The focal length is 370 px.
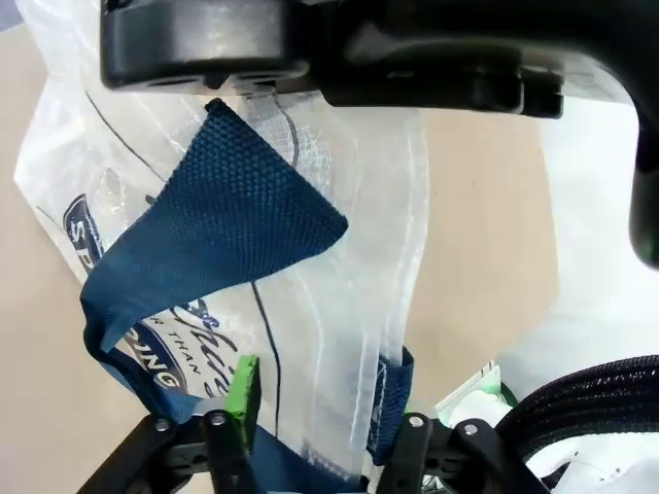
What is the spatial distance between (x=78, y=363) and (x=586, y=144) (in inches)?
34.09

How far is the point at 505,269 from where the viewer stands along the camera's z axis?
53.0 centimetres

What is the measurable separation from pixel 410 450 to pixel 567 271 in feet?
2.51

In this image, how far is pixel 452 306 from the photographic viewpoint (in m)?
0.48

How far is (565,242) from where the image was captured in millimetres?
664

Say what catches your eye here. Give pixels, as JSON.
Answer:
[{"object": "navy strap", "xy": [215, 221]}]

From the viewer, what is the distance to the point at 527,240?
0.56 m

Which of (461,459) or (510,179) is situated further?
(510,179)

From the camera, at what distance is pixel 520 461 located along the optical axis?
0.247ft

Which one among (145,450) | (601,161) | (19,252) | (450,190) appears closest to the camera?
(145,450)

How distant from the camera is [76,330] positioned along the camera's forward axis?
0.27 meters

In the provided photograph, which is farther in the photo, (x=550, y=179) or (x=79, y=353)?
(x=550, y=179)

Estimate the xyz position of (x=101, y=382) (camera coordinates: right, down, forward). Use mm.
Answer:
(-210, 120, 285)

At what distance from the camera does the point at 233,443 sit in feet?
0.27

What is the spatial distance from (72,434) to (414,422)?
350 millimetres

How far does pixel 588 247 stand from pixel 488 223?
0.34 m

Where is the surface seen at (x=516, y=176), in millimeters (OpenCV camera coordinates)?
(294, -119, 528)

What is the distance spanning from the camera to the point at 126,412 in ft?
0.97
